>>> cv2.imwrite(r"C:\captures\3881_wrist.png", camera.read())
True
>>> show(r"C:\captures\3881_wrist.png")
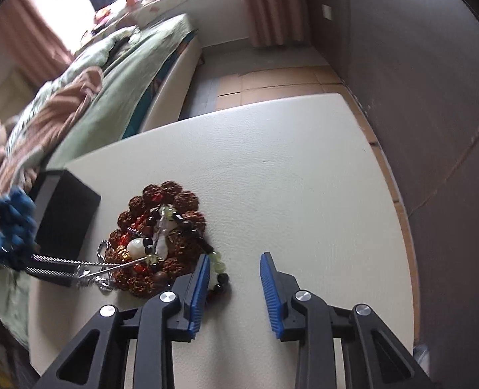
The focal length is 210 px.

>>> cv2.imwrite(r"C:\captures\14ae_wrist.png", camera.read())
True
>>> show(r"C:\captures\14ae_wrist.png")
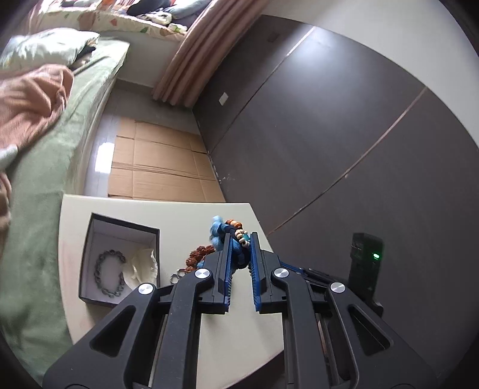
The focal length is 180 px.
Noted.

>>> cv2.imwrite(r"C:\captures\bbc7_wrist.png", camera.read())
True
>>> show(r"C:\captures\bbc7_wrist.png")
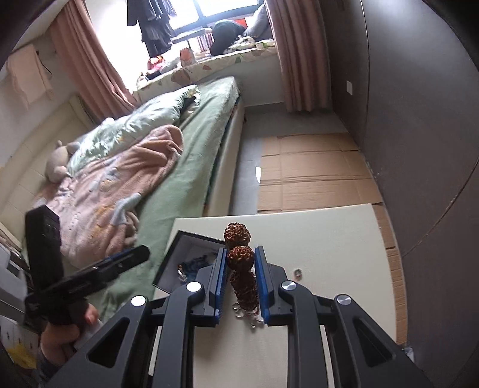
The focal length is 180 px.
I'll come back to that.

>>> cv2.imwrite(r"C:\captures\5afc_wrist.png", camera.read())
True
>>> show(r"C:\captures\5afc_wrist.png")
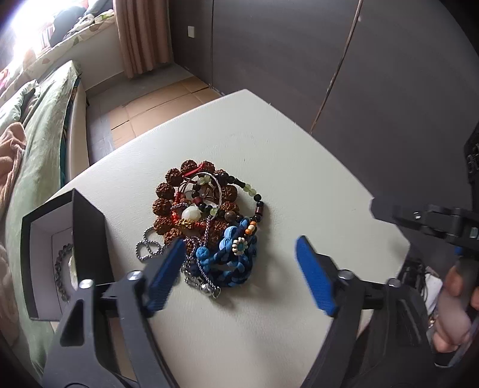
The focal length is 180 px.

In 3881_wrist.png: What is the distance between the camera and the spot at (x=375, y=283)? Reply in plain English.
Maybe 10.0 centimeters.
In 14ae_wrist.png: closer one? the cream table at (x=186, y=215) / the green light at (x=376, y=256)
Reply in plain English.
The green light is closer.
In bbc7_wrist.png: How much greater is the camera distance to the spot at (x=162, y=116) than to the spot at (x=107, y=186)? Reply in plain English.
The spot at (x=162, y=116) is farther by 25.2 centimeters.
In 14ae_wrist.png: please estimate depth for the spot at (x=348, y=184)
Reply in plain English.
Estimated at 62.8 centimeters.
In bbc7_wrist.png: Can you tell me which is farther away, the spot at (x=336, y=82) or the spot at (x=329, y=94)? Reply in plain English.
That would be the spot at (x=329, y=94).
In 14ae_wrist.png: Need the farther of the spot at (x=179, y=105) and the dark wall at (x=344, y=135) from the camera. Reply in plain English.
The spot at (x=179, y=105).
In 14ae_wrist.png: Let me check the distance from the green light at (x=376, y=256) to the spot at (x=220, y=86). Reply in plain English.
Roughly 156.3 centimeters.
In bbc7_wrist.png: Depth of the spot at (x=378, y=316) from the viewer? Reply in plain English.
Roughly 18.6 centimeters.
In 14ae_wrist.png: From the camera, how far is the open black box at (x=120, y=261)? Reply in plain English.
Roughly 22.1 centimeters from the viewpoint.
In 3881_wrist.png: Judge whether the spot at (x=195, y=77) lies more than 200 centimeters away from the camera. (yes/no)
no
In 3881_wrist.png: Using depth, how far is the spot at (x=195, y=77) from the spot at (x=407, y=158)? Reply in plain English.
About 131.2 centimeters apart.
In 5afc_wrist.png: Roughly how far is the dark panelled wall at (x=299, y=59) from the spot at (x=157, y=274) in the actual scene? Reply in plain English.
I'd say 69.8 centimeters.
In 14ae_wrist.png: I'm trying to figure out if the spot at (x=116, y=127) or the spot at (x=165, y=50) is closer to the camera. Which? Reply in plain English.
The spot at (x=116, y=127), it seems.
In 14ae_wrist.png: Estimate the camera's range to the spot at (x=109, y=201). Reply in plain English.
26.9 centimeters from the camera.
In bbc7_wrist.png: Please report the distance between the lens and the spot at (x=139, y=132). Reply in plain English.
76.0 centimeters.
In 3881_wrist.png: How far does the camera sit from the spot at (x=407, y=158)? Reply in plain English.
About 48.1 centimeters from the camera.
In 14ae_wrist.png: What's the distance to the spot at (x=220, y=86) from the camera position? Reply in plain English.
I'd say 135.4 centimeters.
